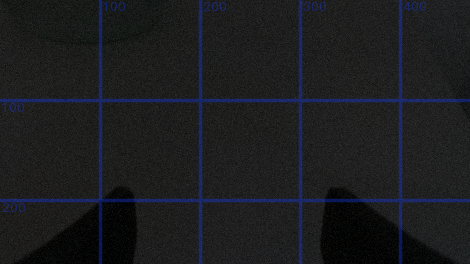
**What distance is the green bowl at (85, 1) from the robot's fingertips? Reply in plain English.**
Measured from the fingertips, the green bowl at (85, 1) is 43cm away.

